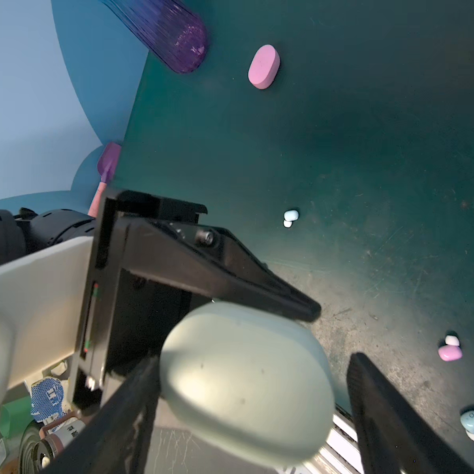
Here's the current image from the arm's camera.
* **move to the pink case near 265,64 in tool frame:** 3.0 centimetres right; 10.8 centimetres up; 41.8 centimetres forward
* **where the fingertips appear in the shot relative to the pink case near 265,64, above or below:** below
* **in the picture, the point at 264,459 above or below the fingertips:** below
